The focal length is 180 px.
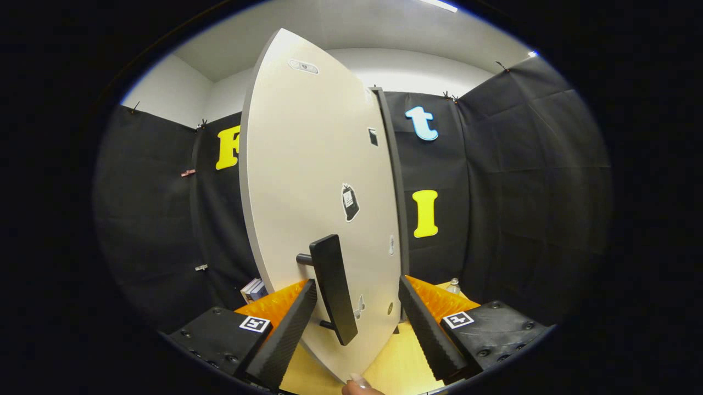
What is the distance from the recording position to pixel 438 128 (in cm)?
94.6

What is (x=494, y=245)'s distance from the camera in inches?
30.59

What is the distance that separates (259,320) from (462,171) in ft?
3.890

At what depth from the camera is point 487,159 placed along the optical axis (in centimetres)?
79.0

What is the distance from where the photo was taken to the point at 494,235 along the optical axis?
2.573 feet

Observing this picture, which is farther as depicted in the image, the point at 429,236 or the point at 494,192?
the point at 429,236

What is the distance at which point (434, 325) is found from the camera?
0.066 m

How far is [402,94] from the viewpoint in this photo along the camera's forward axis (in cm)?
93.6

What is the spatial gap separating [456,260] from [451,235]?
8.46 inches

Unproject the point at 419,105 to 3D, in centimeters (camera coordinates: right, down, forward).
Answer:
(41.4, -73.9, 94.1)

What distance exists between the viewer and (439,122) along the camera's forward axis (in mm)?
939

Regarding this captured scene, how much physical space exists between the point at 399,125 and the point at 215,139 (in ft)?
3.967

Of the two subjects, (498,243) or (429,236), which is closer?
(498,243)

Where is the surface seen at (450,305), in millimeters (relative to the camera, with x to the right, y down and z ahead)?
(59, 73, 84)

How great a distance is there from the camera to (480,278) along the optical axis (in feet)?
2.805

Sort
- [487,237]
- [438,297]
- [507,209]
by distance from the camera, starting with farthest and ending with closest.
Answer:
[487,237] → [507,209] → [438,297]

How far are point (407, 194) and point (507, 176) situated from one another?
589 millimetres
